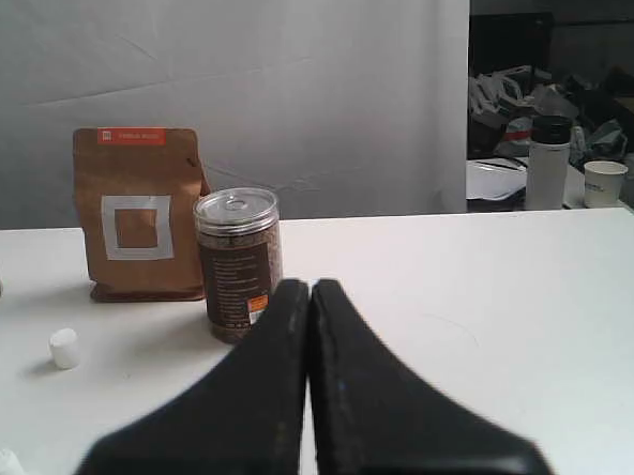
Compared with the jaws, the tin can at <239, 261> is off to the left.
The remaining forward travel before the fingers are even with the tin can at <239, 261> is 0.303 m.
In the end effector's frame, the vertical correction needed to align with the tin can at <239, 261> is 0.136 m down.
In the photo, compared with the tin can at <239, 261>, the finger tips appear lower.
